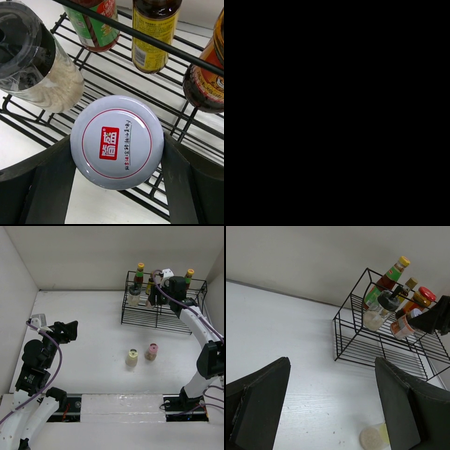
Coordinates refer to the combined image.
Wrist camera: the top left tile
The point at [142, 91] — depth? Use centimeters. 37.8
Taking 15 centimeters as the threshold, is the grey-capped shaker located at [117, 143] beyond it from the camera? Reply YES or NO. NO
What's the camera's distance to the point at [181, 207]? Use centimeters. 9.0
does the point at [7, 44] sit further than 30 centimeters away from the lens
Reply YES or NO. NO
